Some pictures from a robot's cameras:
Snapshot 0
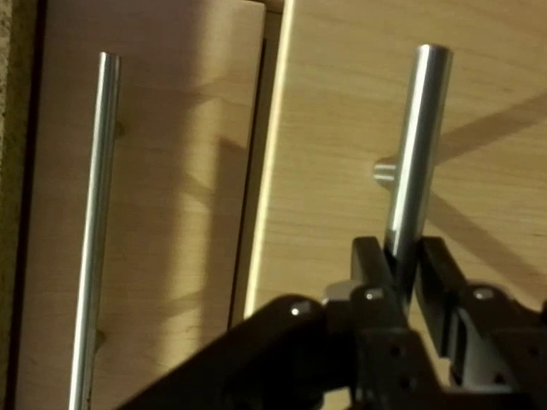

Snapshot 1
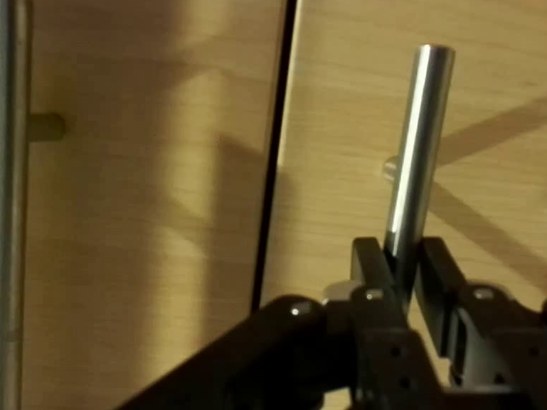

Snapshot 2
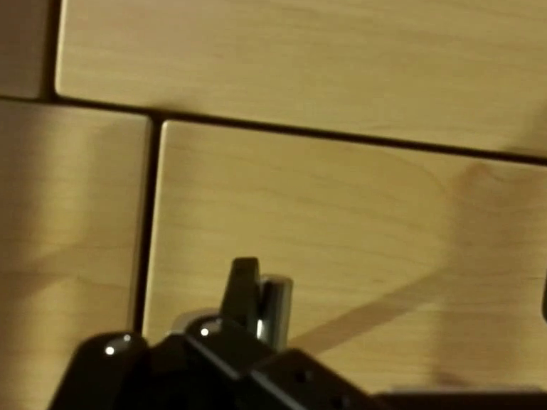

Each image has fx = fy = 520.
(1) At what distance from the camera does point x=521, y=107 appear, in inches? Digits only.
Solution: 7.9
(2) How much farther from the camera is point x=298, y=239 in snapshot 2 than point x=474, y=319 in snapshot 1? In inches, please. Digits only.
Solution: 3.0
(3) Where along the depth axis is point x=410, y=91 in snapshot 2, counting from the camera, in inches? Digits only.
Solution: 7.8
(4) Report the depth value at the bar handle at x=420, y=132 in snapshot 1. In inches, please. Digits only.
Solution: 6.0
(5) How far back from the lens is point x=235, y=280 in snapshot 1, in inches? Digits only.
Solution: 8.0
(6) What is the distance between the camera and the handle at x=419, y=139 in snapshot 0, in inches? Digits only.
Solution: 6.0
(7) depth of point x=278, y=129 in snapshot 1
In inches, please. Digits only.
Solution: 7.5
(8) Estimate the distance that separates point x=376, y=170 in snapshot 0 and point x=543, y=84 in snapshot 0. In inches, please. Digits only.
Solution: 2.7
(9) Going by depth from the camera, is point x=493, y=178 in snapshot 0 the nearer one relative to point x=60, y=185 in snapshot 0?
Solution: Yep
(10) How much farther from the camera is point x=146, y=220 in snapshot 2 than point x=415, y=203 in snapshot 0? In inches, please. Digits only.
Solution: 1.6
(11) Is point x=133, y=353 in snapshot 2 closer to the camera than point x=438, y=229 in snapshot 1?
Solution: Yep
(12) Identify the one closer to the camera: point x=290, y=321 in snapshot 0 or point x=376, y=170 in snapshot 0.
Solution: point x=290, y=321 in snapshot 0
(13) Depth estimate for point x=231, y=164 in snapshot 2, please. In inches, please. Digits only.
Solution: 7.6
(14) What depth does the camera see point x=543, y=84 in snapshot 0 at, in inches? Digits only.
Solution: 7.1
